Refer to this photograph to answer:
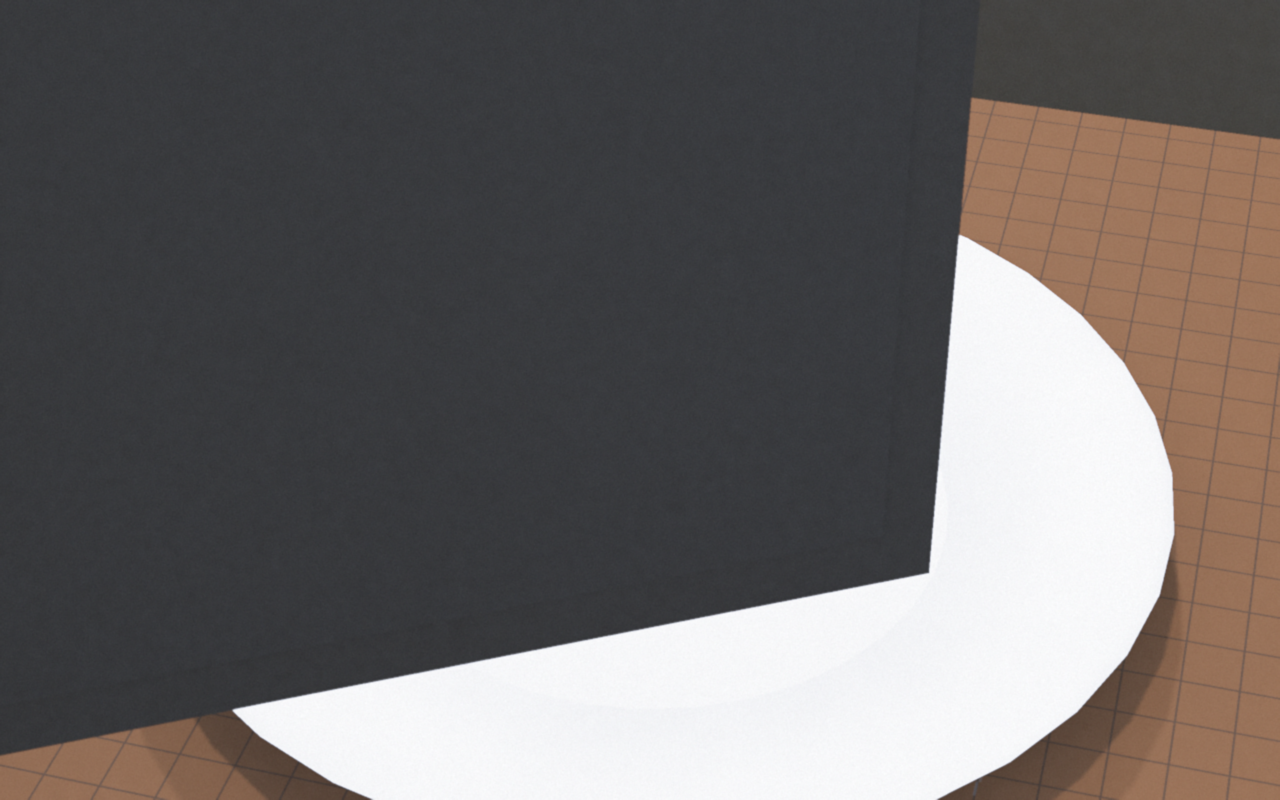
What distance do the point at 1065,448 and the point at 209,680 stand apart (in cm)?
31.0

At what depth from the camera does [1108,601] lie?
58.8cm

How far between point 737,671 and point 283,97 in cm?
29.4

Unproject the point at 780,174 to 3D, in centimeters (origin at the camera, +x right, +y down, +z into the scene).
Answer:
(2.0, -3.2, 35.0)

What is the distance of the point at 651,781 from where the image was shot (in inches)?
21.63

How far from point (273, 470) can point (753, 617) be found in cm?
25.9

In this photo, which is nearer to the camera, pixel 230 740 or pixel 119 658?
pixel 119 658

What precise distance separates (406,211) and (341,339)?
0.02m

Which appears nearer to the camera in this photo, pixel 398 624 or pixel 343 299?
pixel 343 299

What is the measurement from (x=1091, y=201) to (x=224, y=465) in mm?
439

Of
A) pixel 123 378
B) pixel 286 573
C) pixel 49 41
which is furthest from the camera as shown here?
pixel 286 573

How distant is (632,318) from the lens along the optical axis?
359mm

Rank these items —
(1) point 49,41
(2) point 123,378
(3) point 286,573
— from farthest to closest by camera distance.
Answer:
(3) point 286,573 → (2) point 123,378 → (1) point 49,41

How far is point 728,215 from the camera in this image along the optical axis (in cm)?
35.2

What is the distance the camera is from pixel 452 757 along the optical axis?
55.5cm

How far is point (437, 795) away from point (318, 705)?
41 millimetres

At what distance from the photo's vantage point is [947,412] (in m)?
0.66

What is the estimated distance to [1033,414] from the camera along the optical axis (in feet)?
2.13

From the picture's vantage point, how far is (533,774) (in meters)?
0.55

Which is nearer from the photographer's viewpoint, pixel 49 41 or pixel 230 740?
pixel 49 41

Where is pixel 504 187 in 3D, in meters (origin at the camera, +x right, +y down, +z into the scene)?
(-0.019, -0.029, 0.339)

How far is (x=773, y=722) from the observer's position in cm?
56.9

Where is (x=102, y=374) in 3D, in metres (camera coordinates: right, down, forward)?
(-0.074, -0.004, 0.341)
